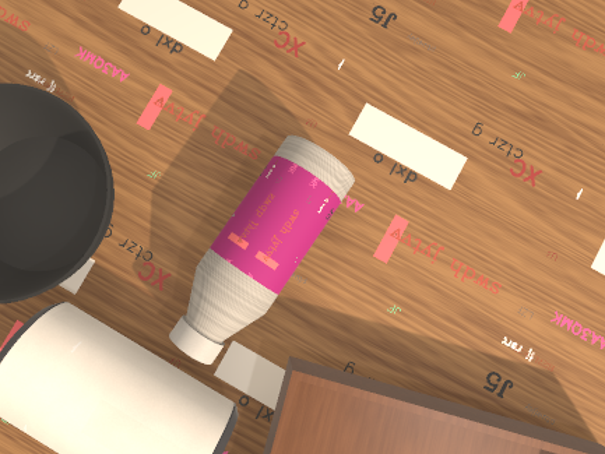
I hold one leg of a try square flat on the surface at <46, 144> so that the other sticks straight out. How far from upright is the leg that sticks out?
Approximately 1°.
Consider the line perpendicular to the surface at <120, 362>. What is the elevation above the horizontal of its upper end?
Approximately 33°.
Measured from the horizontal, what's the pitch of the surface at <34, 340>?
Approximately 33°.
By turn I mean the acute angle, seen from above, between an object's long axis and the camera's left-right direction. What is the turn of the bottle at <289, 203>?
Approximately 56°.
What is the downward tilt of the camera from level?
Approximately 84°.
